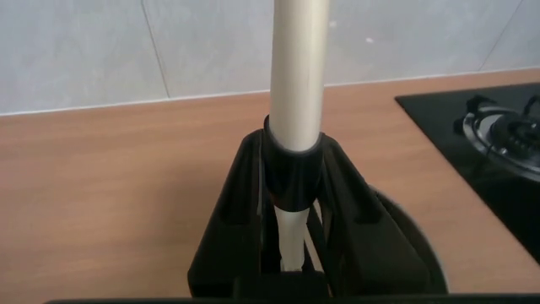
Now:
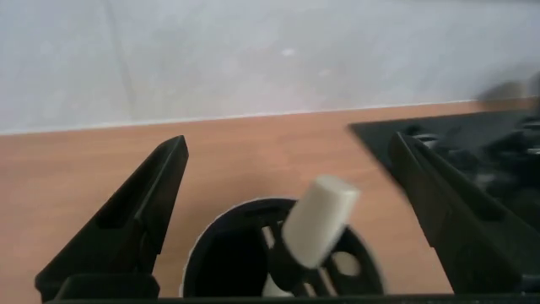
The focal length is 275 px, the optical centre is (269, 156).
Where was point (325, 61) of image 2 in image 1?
[372, 24]
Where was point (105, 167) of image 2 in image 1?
[140, 144]
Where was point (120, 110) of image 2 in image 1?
[155, 86]
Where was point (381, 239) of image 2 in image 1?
[437, 226]
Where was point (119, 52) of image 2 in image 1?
[151, 25]
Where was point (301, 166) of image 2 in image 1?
[344, 143]
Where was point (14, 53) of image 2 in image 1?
[54, 32]
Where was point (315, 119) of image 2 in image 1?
[359, 92]
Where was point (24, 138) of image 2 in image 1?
[68, 116]
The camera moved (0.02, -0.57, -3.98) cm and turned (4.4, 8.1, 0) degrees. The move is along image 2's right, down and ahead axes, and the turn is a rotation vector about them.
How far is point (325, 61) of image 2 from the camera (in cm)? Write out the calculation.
Match in image 1: (372, 24)
Lens distortion: small
With the camera's turn undone = (372, 24) rotated by (-4.4, -8.1, 0) degrees = (327, 54)
Shift in y = 54 - 61 = -7 px, too small to triangulate
Depth ≈ 71.9 cm
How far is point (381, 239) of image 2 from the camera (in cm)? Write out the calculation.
Match in image 1: (437, 226)
Lens distortion: small
With the camera's turn undone = (437, 226) rotated by (-4.4, -8.1, 0) degrees = (390, 243)
Shift in x = 390 - 381 = 9 px, too small to triangulate
Depth ≈ 48.1 cm
